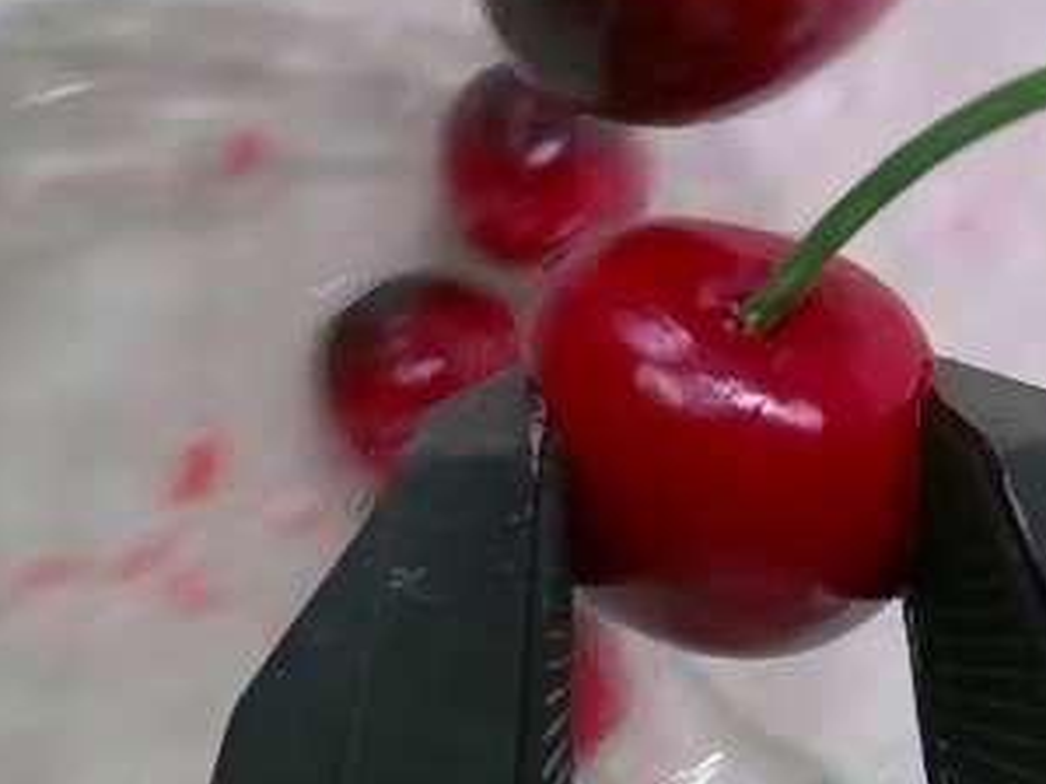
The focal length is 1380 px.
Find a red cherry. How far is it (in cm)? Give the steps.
Location: (743, 463)
Endpoints: (696, 644), (742, 230)
Size in pixels = sqrt((742 - 696)^2 + (644 - 230)^2) = 417 px
True size ≈ 2.7 cm
Distance from the camera = focal length * true size / size in pixels = 1380 * 2.7 / 417 = 8.9 cm
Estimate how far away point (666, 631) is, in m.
0.090
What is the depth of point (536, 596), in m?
0.069
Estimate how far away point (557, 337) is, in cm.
8.8
